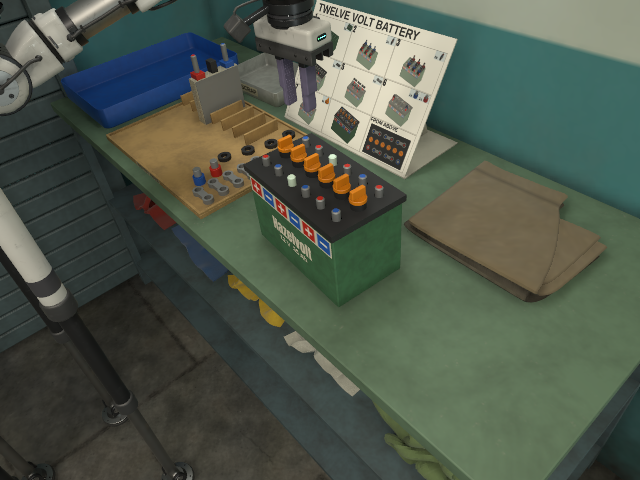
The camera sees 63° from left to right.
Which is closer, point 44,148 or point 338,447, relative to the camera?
point 338,447

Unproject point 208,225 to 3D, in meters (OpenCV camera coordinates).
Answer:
(-0.235, -0.031, 1.096)

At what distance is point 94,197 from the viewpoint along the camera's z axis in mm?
1886

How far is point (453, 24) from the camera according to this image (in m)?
1.111

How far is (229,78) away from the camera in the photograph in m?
1.368

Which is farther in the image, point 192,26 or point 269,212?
point 192,26

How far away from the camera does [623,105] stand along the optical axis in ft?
3.037

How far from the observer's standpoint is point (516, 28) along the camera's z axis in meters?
1.007

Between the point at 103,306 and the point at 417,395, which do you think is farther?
the point at 103,306

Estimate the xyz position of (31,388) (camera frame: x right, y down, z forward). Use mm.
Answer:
(-1004, 517, 1812)

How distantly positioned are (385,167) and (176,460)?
109.1 centimetres

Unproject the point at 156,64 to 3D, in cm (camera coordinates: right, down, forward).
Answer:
(-54.3, -58.3, 172.9)

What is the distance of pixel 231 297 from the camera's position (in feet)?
4.768

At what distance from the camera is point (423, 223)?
0.996 m

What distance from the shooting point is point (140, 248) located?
6.853 ft

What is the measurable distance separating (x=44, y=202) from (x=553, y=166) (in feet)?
5.190

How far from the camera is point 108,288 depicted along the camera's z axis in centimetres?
211.7

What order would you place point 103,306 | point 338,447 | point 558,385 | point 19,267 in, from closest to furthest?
point 558,385
point 19,267
point 338,447
point 103,306

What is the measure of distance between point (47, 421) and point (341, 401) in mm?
1104

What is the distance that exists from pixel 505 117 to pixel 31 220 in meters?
1.547

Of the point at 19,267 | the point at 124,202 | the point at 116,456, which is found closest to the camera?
the point at 19,267

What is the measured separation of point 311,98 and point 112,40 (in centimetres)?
119.9

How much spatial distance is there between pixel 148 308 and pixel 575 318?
1.623 m
